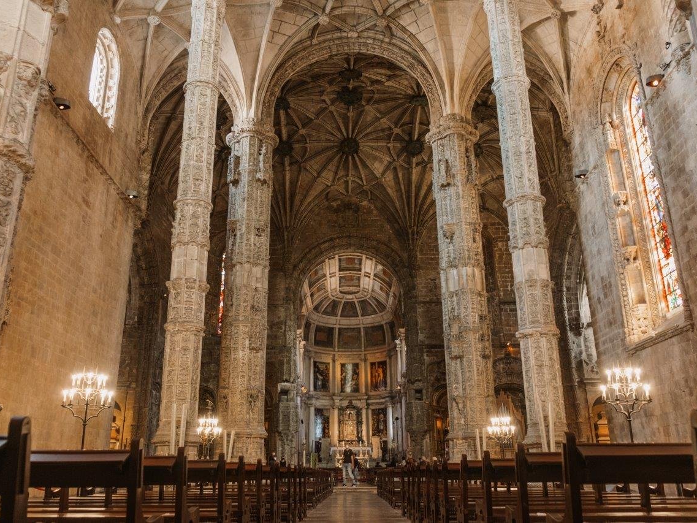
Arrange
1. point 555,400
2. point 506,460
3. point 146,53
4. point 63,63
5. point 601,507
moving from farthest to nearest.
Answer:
point 146,53
point 63,63
point 555,400
point 506,460
point 601,507

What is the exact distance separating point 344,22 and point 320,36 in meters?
1.06

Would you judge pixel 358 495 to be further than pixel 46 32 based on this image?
Yes

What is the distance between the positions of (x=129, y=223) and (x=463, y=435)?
13015 millimetres

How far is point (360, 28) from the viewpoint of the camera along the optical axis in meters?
22.4

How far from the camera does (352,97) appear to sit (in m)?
29.6

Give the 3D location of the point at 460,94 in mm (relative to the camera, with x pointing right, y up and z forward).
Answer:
(4103, 6133, 21229)

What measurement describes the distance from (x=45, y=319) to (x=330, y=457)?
108ft

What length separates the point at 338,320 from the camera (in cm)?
4909

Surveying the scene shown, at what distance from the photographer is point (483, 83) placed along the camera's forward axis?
2171cm

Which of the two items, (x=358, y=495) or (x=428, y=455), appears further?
(x=428, y=455)

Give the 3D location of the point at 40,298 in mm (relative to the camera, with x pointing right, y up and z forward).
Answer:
(-7494, -911, 13917)

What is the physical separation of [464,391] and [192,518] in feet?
46.9

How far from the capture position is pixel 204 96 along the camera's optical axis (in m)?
13.0

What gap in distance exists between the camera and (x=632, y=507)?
4.59m

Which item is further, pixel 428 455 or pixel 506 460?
pixel 428 455

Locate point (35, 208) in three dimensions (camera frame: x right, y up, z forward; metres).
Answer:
(-7.44, 1.25, 13.57)

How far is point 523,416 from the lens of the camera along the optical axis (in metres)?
31.8

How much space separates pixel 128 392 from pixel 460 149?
19164 millimetres

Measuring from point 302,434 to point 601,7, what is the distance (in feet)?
109

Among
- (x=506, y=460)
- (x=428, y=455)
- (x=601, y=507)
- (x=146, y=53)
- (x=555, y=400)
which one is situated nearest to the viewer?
(x=601, y=507)

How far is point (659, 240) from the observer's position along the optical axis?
15983 millimetres

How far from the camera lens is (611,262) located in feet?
57.0
